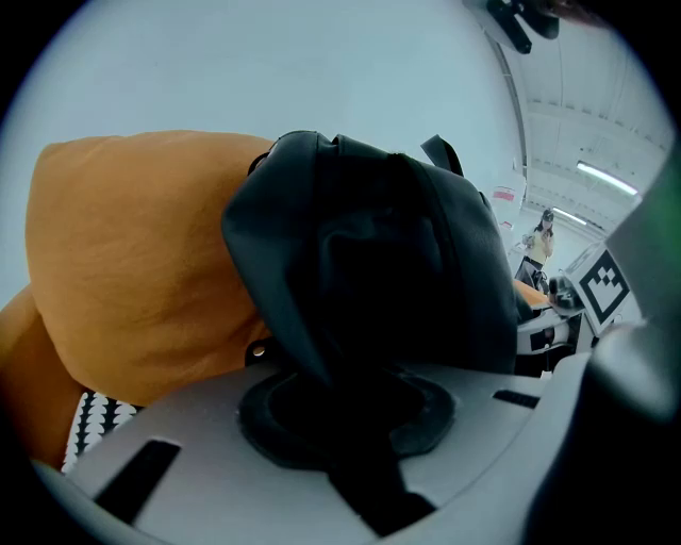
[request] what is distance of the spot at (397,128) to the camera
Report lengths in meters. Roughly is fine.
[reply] Roughly 0.38 meters from the viewpoint.
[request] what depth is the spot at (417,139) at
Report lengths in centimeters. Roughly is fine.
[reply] Estimated at 43 centimeters.
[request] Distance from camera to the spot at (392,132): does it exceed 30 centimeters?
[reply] yes
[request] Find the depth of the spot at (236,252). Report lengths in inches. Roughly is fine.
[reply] Estimated at 3 inches.
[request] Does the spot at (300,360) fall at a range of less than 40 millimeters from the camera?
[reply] no
